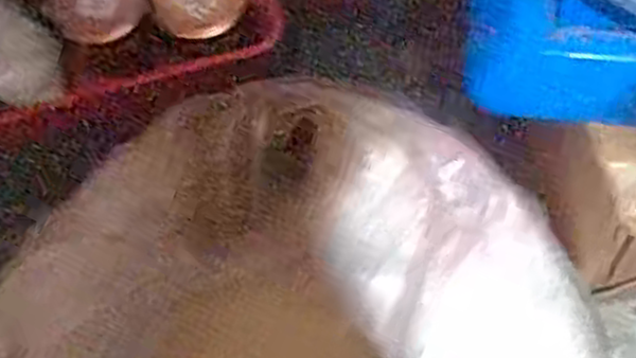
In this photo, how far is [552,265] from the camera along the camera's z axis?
0.37 meters

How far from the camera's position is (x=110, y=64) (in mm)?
520

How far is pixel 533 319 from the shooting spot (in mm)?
371

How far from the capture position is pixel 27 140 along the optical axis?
2.078 ft

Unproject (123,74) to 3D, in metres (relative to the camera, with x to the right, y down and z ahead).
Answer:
(-0.117, -0.063, 0.527)

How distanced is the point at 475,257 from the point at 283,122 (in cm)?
21.6

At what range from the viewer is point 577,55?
29.8 cm

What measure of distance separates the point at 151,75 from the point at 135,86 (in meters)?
0.01

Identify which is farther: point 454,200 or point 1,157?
point 1,157

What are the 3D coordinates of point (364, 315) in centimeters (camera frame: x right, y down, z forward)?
(2.2, 6.3, 39.4)

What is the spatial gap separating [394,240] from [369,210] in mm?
18

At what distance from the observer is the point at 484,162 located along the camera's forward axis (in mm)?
355

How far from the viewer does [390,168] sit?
36.2cm

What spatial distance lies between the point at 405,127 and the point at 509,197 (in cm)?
5.4

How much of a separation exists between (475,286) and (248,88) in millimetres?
227

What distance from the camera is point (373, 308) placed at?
389mm

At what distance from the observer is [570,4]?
29.2cm

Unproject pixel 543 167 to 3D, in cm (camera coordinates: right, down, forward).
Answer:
(11.4, -0.6, 42.1)

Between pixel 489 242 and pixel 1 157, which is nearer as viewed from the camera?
pixel 489 242

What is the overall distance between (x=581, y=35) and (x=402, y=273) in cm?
13.6
